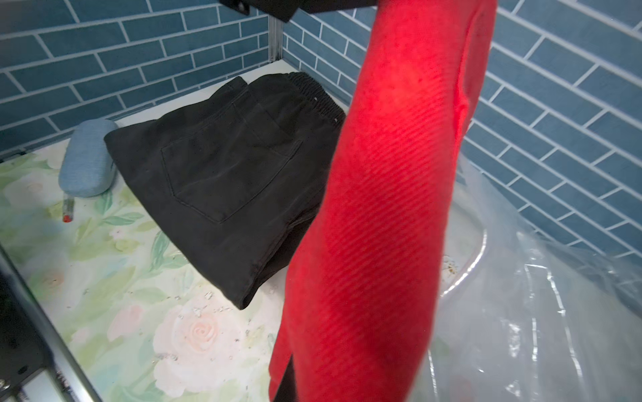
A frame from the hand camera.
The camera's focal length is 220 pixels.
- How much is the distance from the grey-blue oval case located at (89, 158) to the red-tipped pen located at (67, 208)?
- The straight-line distance between the grey-blue oval case located at (89, 158) and the red-tipped pen located at (67, 208) is 82 mm.
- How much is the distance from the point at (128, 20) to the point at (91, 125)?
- The straight-line distance between the point at (128, 20) and the point at (91, 125) is 207 mm.
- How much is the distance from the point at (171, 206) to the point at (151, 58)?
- The straight-line distance between the point at (171, 206) and the point at (151, 58) is 436 mm.
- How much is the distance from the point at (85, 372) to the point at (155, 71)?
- The straight-line distance between the point at (85, 372) and the point at (155, 71) is 556 mm.
